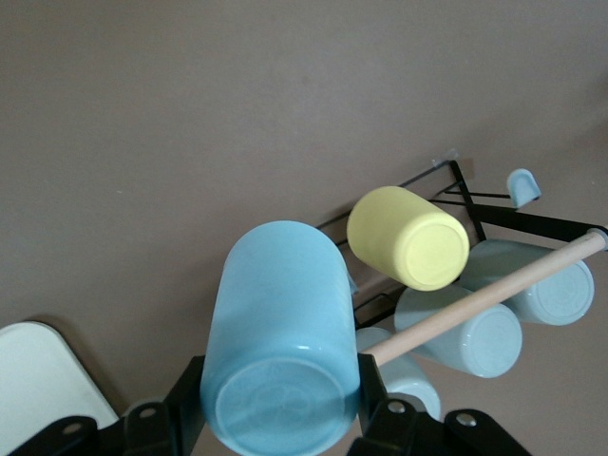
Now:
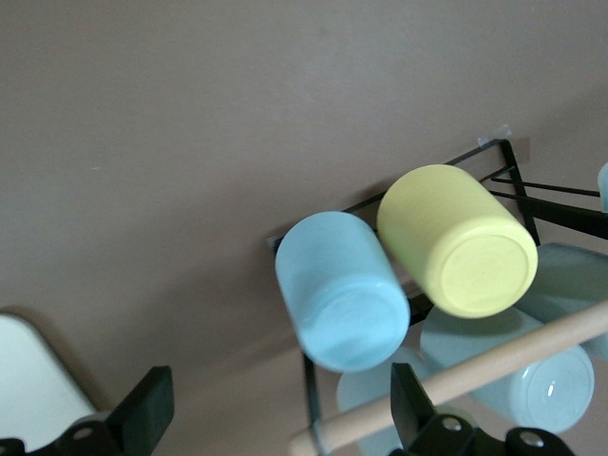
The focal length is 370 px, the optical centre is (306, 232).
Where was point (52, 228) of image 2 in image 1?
[80, 243]
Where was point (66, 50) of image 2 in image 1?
[98, 97]
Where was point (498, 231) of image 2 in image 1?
[441, 223]
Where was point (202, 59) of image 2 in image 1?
[210, 102]
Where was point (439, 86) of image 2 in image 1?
[399, 120]
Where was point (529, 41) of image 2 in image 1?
[466, 84]
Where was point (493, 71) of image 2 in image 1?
[440, 108]
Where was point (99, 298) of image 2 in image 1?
[119, 304]
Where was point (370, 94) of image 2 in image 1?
[345, 127]
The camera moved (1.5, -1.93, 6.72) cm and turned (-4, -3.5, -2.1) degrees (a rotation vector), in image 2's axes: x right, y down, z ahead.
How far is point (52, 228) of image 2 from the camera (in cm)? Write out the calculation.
Match in image 1: (80, 243)
Lens distortion: small
Corrected for the turn = (80, 243) rotated by (4, 3.5, 2.1) degrees = (110, 210)
Parallax in x = 110 - 52 = 58 px
Pixels from centre = 110 - 306 = -196 px
Depth = (focal length * move right - pixels from centre * move ahead) / parallax = (370 * 1.5 - (-196) * 6.72) / 58 = (555 - (-1317.12)) / 58 = 1872.12 / 58 = 32.3 cm
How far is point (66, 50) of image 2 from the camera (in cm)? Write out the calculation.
Match in image 1: (98, 97)
Lens distortion: small
Corrected for the turn = (98, 97) rotated by (4, 3.5, 2.1) degrees = (127, 65)
Parallax in x = 127 - 66 = 61 px
Pixels from centre = 127 - 306 = -179 px
Depth = (focal length * move right - pixels from centre * move ahead) / parallax = (370 * 1.5 - (-179) * 6.72) / 61 = (555 - (-1202.88)) / 61 = 1757.88 / 61 = 28.8 cm
